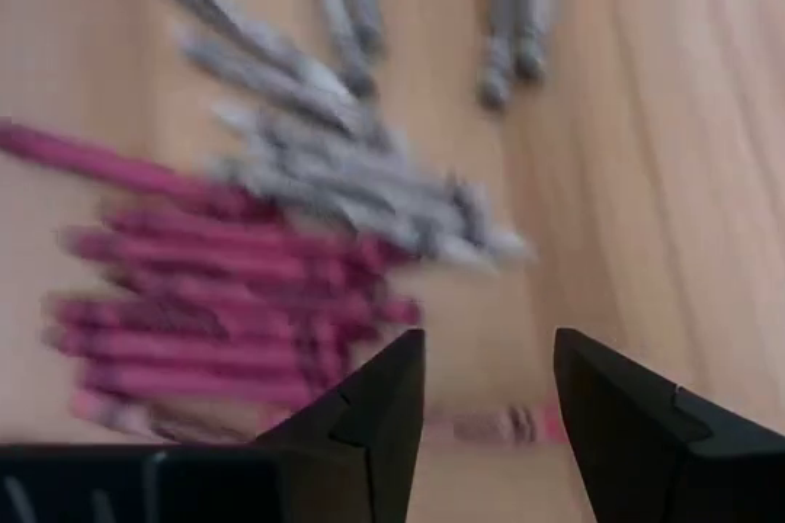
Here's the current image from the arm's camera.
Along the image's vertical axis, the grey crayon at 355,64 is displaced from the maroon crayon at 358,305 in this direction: up.
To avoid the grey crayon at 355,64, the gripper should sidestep right.
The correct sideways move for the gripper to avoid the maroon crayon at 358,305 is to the right.
